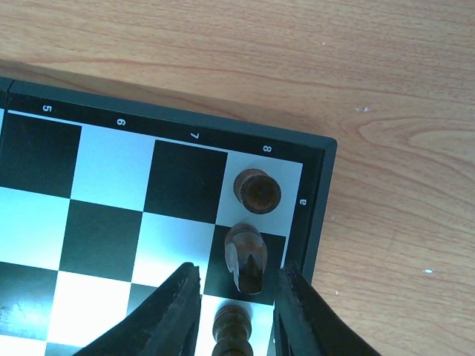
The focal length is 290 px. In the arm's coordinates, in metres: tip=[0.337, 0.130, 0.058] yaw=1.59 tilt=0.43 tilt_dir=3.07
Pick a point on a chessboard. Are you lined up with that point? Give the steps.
Chessboard: at (117, 194)
Going straight down, the gripper lands at: (241, 280)
Error right in the picture ≈ -0.052 m
Error up in the picture ≈ 0.026 m
Picture right, in the arm's axes = (cos(yaw), sin(yaw)) = (cos(1.59), sin(1.59)) = (-0.019, 1.000)
Picture up, in the arm's axes = (-sin(yaw), cos(yaw)) = (-1.000, -0.019)
Move = error right · picture right + error up · picture up = -0.052 · (-0.019, 1.000) + 0.026 · (-1.000, -0.019) = (-0.025, -0.052) m
Goal = tip + move = (0.337, 0.130) + (-0.025, -0.052) = (0.312, 0.078) m
Length of the move = √((-0.025)² + (-0.052)²) = 0.058 m
Lined up (within 0.02 m)? 0.058 ≥ 0.02, so no
